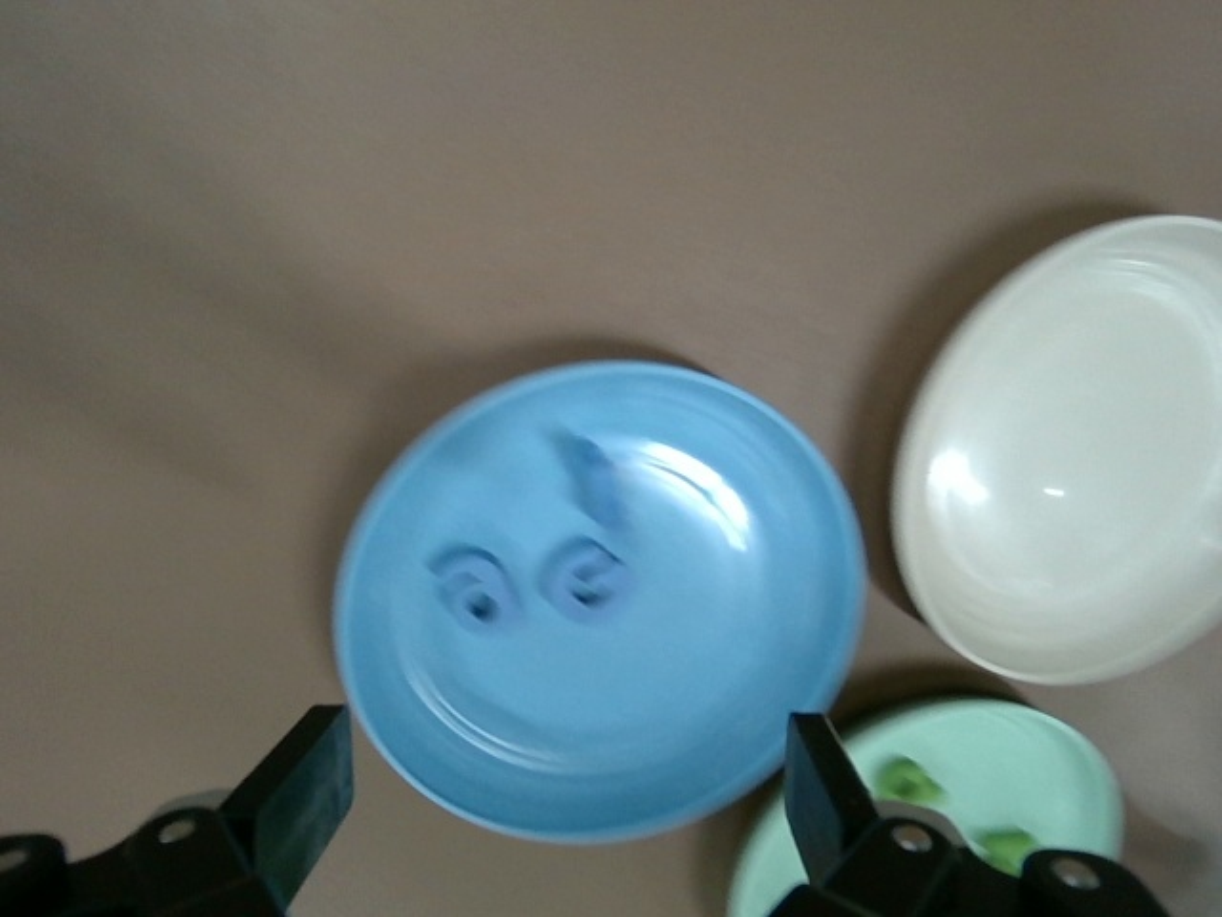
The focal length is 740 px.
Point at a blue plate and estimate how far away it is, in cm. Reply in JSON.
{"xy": [766, 650], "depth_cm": 31.3}
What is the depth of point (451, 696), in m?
0.294
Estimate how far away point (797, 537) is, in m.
0.298
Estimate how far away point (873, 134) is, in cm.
26.7
